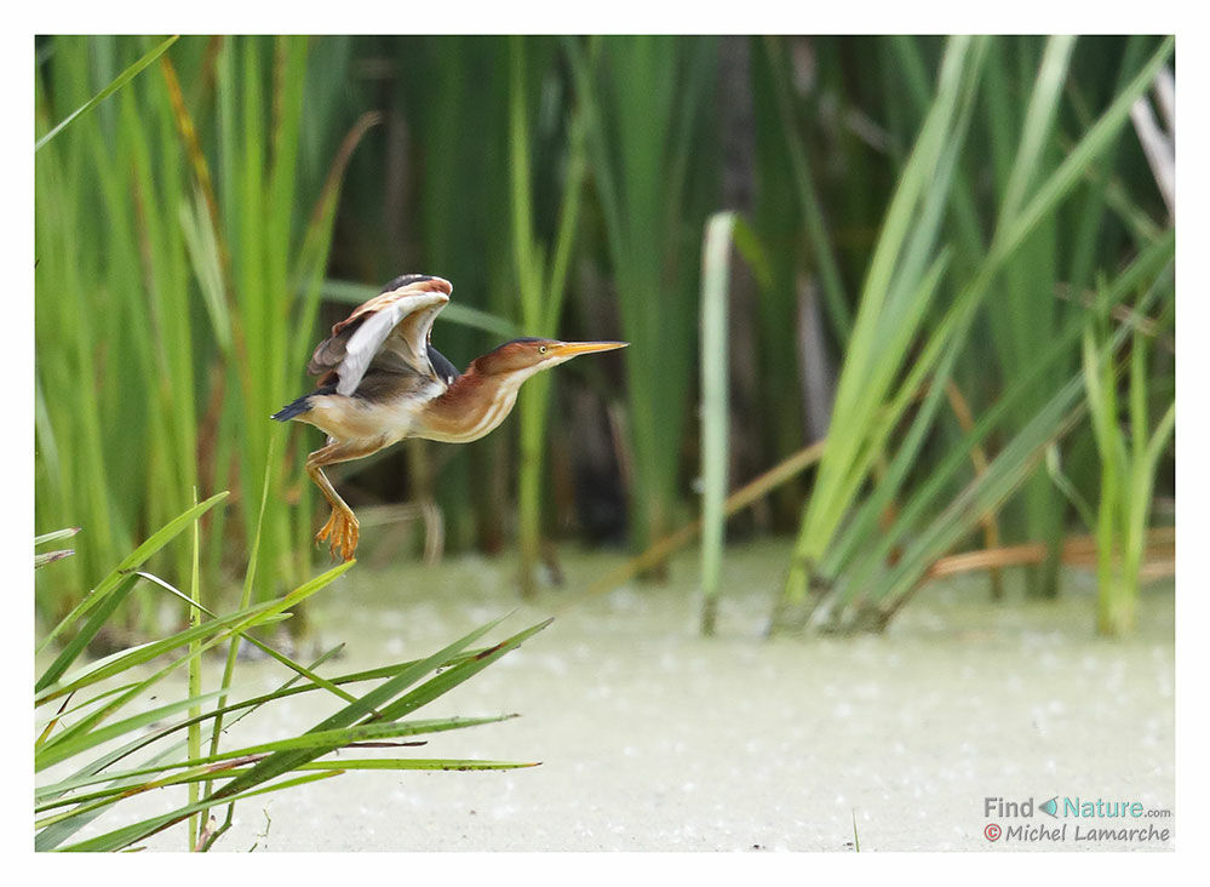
The distance between the lens and the least bittern is 4.5 ft.
The camera sees the spot at pixel (485,405) at a depth of 4.4 ft.
The depth of the spot at pixel (345,445) is 4.5 ft.
In the real scene, the spot at pixel (485,405) and the least bittern @ (406,385) are separated by 0.2 ft, point to point.
